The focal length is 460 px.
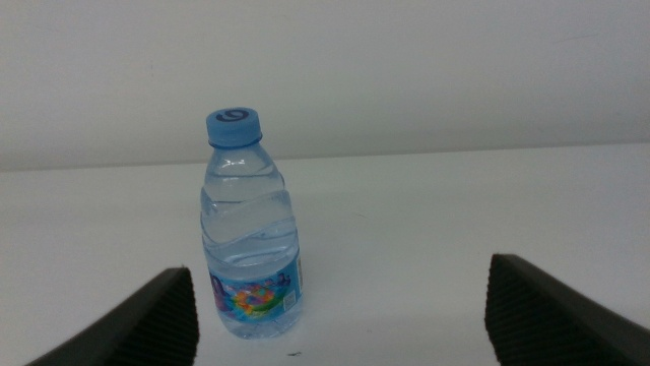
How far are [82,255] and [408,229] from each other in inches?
12.06

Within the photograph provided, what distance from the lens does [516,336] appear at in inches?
3.89

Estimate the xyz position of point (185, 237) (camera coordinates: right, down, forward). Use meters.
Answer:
(-0.129, 0.051, 0.448)

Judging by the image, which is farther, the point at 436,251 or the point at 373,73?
the point at 373,73

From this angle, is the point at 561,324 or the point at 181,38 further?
the point at 181,38

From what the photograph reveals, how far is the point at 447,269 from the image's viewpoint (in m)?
0.389

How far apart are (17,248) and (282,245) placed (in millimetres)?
299

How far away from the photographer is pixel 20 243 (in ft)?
1.469

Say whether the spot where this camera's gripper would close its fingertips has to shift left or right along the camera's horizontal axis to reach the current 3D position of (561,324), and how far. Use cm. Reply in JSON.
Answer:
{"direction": "right", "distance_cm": 3.8}

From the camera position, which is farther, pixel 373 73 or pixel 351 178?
pixel 373 73

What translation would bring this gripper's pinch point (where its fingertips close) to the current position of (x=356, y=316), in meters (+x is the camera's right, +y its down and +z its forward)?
(0.022, 0.067, 0.228)

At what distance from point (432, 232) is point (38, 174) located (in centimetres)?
48.7

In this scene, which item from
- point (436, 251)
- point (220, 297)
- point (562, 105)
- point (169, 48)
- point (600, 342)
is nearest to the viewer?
point (600, 342)

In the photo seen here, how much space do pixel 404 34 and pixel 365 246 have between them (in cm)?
29.5

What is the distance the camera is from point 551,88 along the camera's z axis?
609mm

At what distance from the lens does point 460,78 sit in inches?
23.70

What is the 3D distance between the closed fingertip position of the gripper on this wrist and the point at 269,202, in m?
0.177

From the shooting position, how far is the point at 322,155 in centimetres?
65.0

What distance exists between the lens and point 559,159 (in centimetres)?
56.5

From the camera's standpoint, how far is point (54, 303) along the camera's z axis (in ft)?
1.216

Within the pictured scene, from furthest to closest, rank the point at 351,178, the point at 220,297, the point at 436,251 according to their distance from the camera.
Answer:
the point at 351,178 → the point at 436,251 → the point at 220,297

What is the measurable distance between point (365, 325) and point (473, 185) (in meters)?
0.246

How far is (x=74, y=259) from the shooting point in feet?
1.384

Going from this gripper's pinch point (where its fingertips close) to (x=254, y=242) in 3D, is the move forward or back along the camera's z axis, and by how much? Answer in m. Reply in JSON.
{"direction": "forward", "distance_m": 0.173}

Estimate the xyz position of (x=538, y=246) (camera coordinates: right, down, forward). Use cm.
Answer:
(19.8, 5.5, 41.4)

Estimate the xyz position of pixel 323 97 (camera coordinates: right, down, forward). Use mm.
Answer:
(7, -117, 611)

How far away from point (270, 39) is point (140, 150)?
242mm
